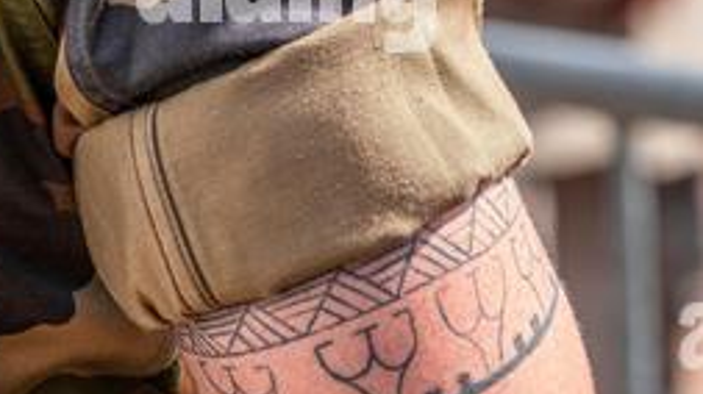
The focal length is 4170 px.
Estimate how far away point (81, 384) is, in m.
1.41
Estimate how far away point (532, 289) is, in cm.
137.7
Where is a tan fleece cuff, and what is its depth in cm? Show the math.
Location: (298, 159)
Edge pixels: (93, 253), (493, 70)
Size in pixels = sqrt((493 - 93)**2 + (253 - 70)**2) = 440 px
True size ~ 14.0 cm
Distance = focal length * true size / size in pixels = 4170 * 14.0 / 440 = 132.7 cm
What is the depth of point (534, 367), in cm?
136.5
